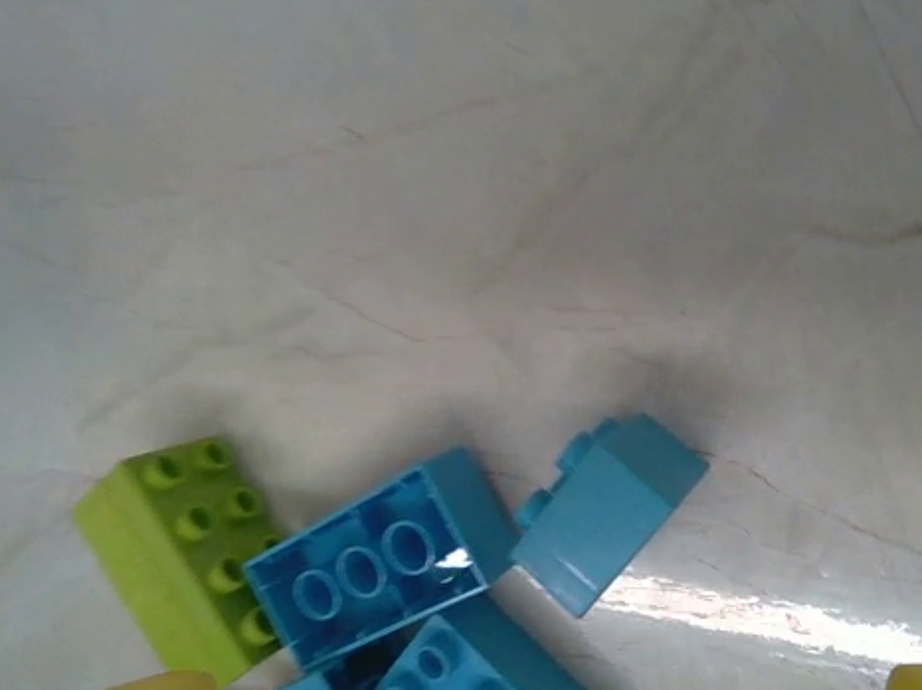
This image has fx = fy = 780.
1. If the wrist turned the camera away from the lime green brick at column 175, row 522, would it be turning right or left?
Right.
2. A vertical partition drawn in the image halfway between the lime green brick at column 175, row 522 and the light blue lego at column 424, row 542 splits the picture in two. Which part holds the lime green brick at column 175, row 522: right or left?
Left.
